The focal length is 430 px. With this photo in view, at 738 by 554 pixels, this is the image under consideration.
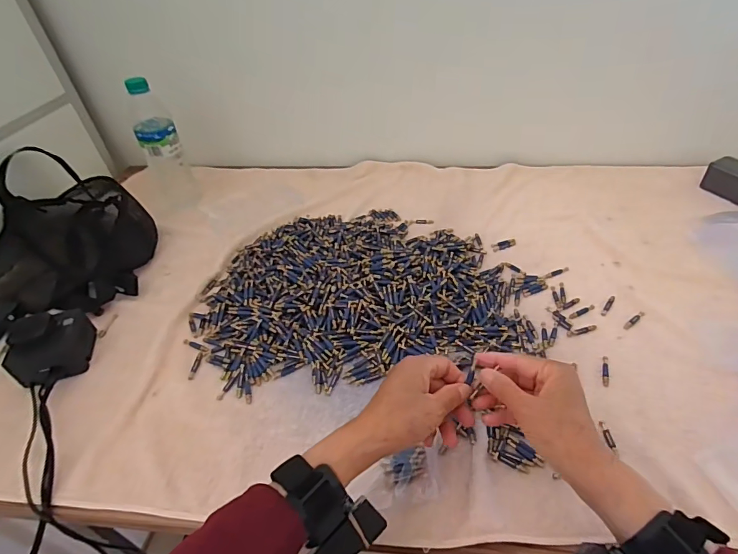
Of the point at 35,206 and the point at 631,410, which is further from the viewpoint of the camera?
the point at 35,206

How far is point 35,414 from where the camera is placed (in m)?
0.500

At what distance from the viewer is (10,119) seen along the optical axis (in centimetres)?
75.0

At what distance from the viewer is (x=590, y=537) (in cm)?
34.9

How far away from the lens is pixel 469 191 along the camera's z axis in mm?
776

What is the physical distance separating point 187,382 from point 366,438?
0.295m

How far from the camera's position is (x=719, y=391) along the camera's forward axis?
0.431 m

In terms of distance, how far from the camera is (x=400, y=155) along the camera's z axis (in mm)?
999

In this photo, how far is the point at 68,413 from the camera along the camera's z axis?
50.2 centimetres

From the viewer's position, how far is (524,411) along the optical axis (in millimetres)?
345

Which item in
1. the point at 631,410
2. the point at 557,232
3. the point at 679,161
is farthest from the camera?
the point at 679,161

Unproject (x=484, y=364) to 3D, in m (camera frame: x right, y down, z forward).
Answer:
(0.109, 0.082, 0.394)

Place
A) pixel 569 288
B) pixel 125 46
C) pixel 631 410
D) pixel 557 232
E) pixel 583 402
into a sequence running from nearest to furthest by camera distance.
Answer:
pixel 583 402 → pixel 631 410 → pixel 569 288 → pixel 557 232 → pixel 125 46

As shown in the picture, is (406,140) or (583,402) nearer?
(583,402)

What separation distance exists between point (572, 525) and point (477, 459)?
0.096 m

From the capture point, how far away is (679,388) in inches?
17.47

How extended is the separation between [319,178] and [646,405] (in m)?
0.681

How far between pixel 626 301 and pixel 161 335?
24.28 inches

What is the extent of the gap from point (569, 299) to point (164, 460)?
1.690 feet

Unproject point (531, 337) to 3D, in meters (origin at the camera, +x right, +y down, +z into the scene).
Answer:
(0.205, 0.075, 0.517)

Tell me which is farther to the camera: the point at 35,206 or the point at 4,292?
the point at 35,206

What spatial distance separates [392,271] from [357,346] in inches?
4.90

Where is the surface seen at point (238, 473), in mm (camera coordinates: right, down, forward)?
(-128, 195, 436)
